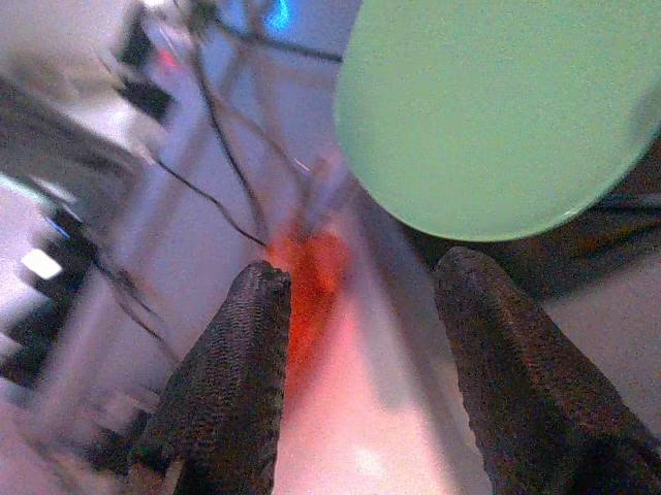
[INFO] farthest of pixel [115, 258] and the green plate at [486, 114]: pixel [115, 258]
